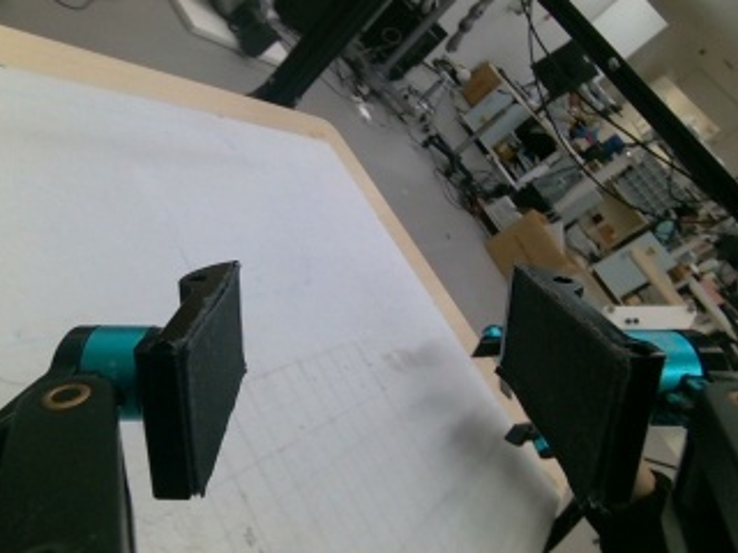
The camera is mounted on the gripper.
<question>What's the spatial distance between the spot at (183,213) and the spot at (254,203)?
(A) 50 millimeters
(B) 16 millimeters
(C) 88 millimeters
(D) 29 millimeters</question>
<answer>(C)</answer>
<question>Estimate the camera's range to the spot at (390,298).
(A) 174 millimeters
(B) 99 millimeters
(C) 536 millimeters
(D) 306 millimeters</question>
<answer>(C)</answer>
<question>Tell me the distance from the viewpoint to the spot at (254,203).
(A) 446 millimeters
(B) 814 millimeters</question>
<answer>(A)</answer>
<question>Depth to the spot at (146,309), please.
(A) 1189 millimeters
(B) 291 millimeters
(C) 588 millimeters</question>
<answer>(B)</answer>
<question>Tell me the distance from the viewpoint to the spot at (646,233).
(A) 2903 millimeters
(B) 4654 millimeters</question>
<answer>(B)</answer>
